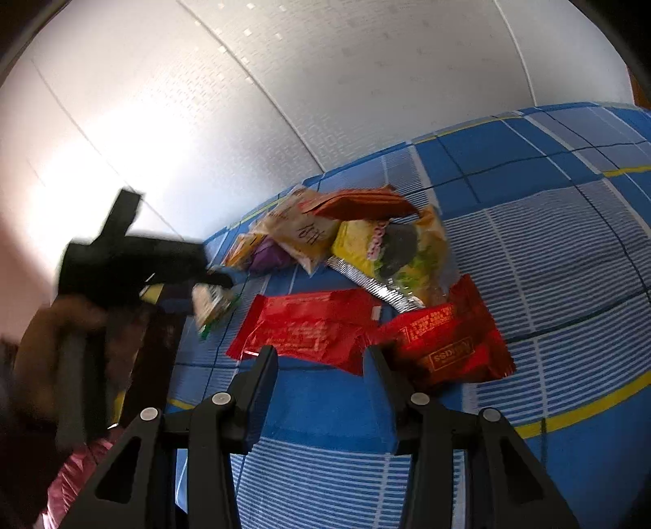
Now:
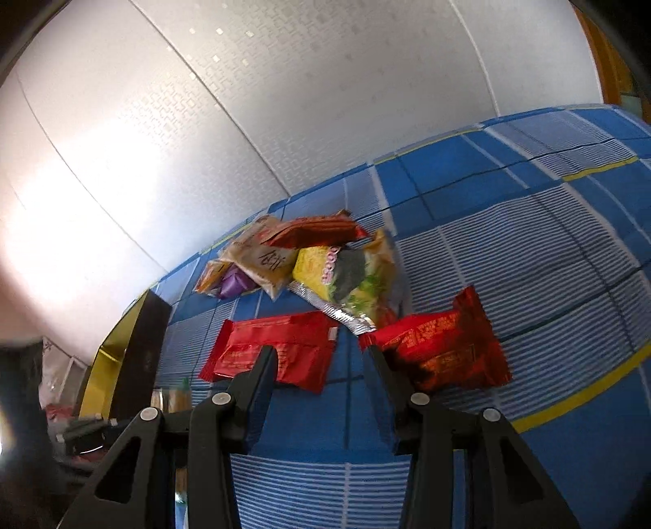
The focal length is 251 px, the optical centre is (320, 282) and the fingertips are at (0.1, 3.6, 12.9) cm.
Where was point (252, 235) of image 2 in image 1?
[289, 207]
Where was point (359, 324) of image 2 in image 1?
[407, 304]
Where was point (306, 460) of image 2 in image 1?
[340, 449]
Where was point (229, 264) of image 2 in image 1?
[262, 237]
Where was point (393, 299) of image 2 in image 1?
[443, 279]
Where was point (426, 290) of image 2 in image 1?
[474, 272]
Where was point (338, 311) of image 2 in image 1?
[383, 289]
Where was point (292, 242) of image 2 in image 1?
[336, 213]
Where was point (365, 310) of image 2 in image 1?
[415, 289]
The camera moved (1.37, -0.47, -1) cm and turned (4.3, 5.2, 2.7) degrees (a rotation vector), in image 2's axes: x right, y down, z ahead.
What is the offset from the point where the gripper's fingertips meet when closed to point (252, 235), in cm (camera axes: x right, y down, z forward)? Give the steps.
Match in image 1: (289, 207)
Lens distortion: too large to triangulate
Estimated depth ≈ 24.1 cm
Right of the camera ≈ -6.7 cm
Down from the camera ≈ -4.7 cm
Offset = (right, down, depth) − fingertips = (-6.7, -4.7, 24.1) − (0.1, 3.6, 12.9) = (-6.8, -8.3, 11.2) cm
Between the fingers? no
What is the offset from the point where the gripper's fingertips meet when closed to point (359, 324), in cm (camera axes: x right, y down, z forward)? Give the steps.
Match in image 1: (407, 304)
Lens distortion: too large to triangulate
Estimated depth ≈ 14.7 cm
Right of the camera = (x − centre x) × depth ÷ focal length = (359 − 320) × 14.7 ÷ 251 = 2.3 cm
Down from the camera = (y − centre y) × depth ÷ focal length = (324 − 282) × 14.7 ÷ 251 = 2.5 cm
Offset = (right, down, depth) − fingertips = (2.3, 2.5, 14.7) − (0.1, 3.6, 12.9) = (2.2, -1.1, 1.8) cm
Between the fingers? no
